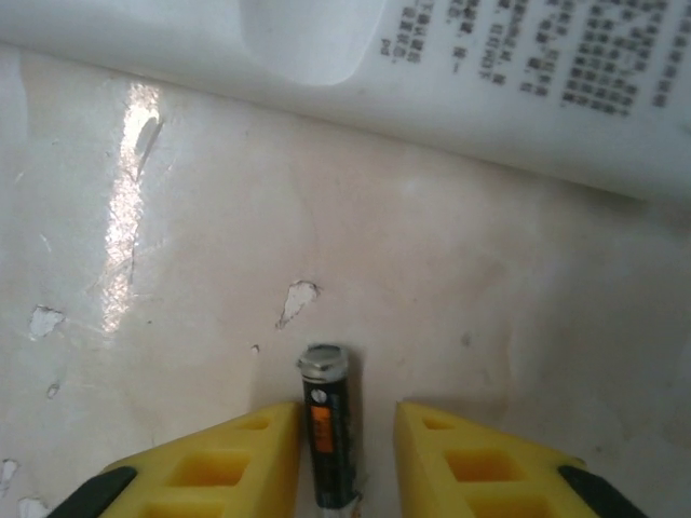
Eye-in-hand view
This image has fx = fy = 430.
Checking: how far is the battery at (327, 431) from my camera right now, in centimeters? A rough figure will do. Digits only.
9

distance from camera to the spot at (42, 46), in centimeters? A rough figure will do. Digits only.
8

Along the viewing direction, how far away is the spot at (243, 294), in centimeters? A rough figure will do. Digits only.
9

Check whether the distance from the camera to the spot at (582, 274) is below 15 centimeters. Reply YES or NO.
YES.

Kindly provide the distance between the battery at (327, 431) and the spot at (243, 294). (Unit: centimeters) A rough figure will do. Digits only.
3

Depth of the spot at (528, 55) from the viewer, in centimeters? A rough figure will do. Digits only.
6

